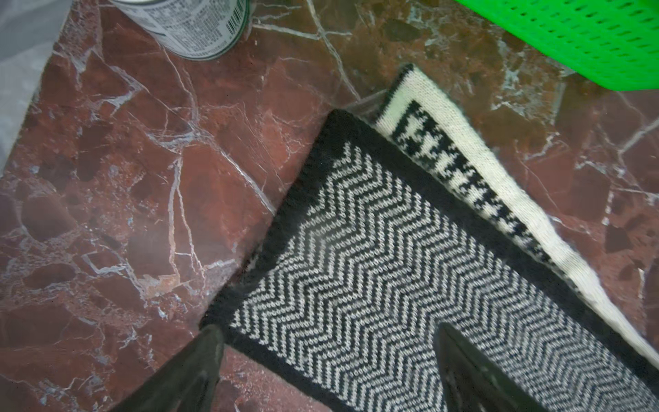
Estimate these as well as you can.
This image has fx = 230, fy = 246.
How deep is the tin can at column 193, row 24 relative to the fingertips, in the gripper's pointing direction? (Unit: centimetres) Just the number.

10.0

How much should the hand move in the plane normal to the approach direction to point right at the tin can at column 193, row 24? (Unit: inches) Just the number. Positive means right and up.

-3.1, 4.5

